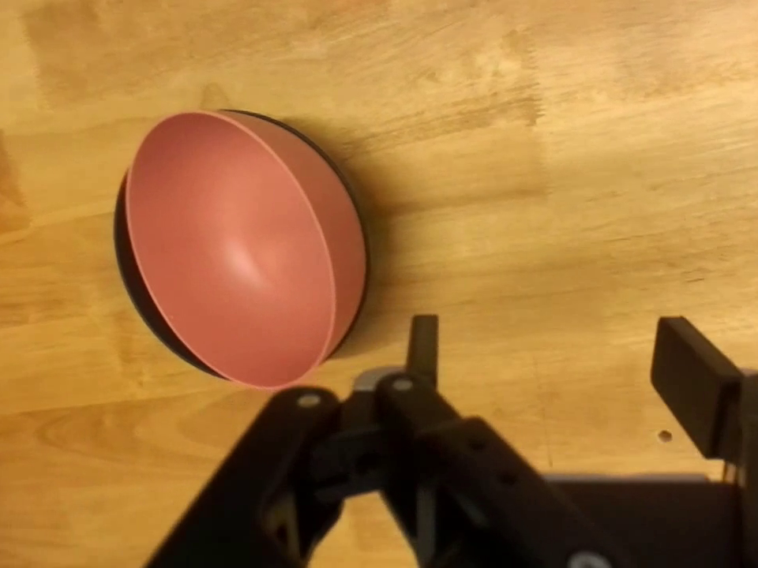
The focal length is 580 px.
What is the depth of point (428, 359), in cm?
13.5
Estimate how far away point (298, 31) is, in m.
0.38
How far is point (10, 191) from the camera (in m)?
0.46
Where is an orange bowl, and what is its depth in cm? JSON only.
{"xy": [244, 227], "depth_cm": 41.3}
